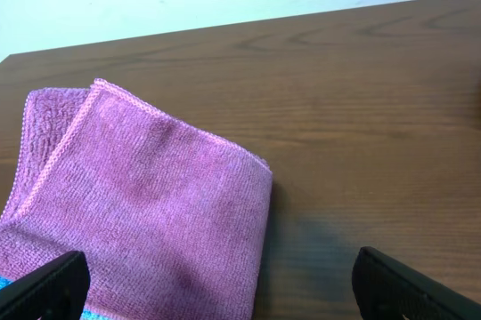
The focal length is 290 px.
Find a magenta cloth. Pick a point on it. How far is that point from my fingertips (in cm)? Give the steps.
Where the fingertips would meet: at (212, 262), depth ~ 9.5 cm
Magenta cloth: at (140, 192), depth ~ 17.3 cm
Forward = object depth - fingertip depth = 17.3 - 9.5 = 7.8 cm
Right of the fingertips ~ -4.4 cm
Down from the fingertips ~ -1.5 cm
Total distance = sqrt(forward**2 + right**2 + down**2) = sqrt(7.8**2 + (-4.4)**2 + (-1.5)**2) = 9.1 cm
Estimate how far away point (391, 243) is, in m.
0.22
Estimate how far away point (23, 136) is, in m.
0.17
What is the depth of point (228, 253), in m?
0.17
